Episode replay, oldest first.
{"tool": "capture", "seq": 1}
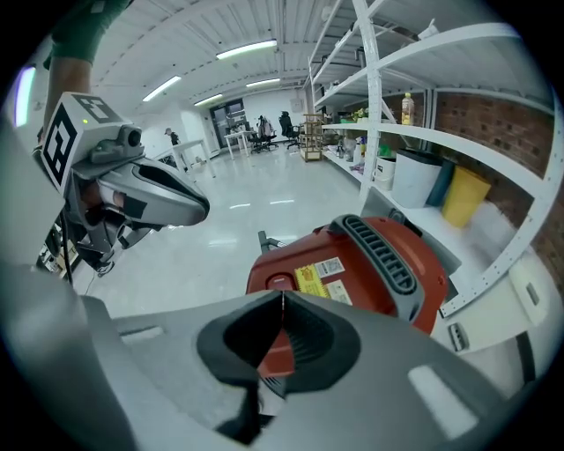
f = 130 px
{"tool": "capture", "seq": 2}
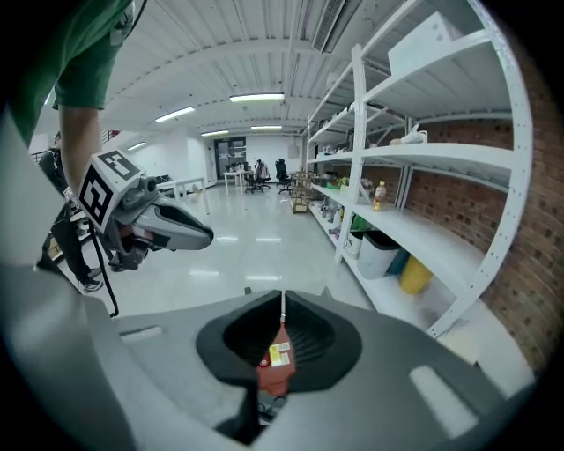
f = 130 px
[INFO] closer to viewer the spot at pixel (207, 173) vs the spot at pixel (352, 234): The spot at pixel (352, 234).
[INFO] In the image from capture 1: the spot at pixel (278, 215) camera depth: 103.3 centimeters.
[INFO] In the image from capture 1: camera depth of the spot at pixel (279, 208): 111.3 centimeters.
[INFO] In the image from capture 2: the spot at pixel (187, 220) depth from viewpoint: 17.1 centimeters.
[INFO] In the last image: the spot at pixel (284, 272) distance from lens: 116.4 centimeters.
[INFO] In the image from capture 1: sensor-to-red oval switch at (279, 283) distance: 14.5 centimeters.
